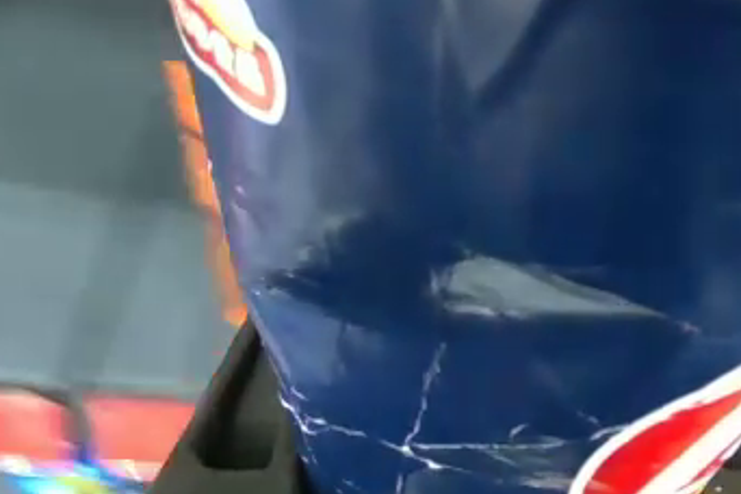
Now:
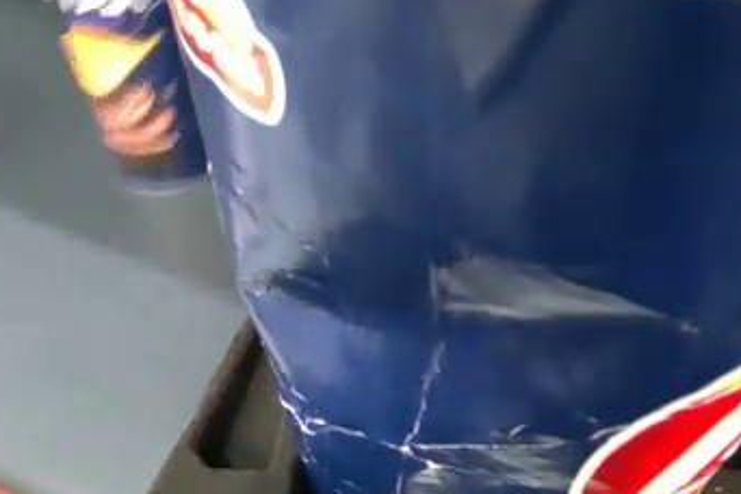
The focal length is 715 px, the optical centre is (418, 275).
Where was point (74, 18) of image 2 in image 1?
out of view
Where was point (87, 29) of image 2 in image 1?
out of view
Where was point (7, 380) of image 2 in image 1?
out of view
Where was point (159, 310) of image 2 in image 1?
out of view
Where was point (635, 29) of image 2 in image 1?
on the gripper
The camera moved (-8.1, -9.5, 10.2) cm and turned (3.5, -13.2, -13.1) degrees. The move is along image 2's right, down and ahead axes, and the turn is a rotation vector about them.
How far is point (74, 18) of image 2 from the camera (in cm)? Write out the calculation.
In image 1: out of view, so can't triangulate
Depth by eye ≈ 32.2 cm
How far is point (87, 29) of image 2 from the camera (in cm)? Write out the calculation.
In image 1: out of view, so can't triangulate
Depth by eye ≈ 32.4 cm
